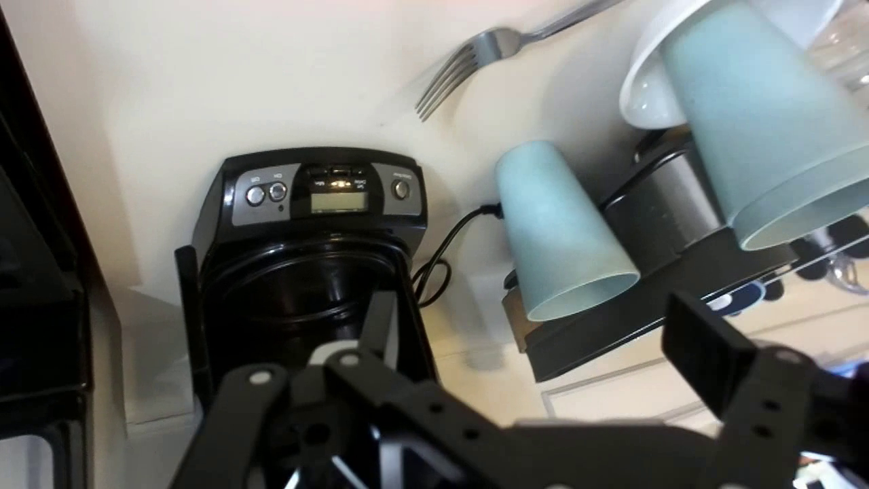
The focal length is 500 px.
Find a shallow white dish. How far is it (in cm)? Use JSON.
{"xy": [645, 102], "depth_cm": 34.8}
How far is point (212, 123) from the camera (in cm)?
27.9
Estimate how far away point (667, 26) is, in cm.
27.2
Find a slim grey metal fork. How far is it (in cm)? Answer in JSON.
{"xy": [499, 46], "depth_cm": 28.9}
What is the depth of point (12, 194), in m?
0.245
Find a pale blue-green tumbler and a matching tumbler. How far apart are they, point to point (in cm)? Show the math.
Pale blue-green tumbler: at (760, 115), depth ≈ 27.4 cm
Matching tumbler: at (563, 231), depth ≈ 36.1 cm
Gap in the image plane ≈ 10.6 cm
Depth gap = 36.1 - 27.4 = 8.7 cm
Straight-line distance = √(gap in the image plane² + depth gap²) = √(10.6² + 8.7²) = 13.7 cm
